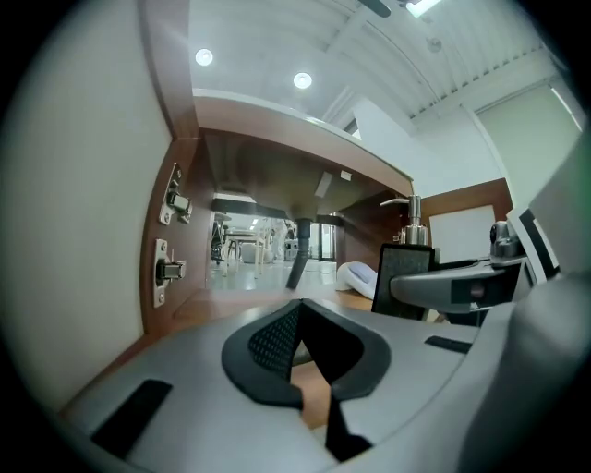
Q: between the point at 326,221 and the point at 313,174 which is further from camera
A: The point at 326,221
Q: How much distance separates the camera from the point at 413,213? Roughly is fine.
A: Approximately 14 centimeters
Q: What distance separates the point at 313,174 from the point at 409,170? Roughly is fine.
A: Approximately 283 centimeters
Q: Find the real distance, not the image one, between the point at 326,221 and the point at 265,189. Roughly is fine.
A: Approximately 37 centimeters
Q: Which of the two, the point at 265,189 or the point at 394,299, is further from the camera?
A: The point at 265,189
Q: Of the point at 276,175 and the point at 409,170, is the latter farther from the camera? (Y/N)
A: Y
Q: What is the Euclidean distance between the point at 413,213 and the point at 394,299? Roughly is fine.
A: Approximately 10 centimeters
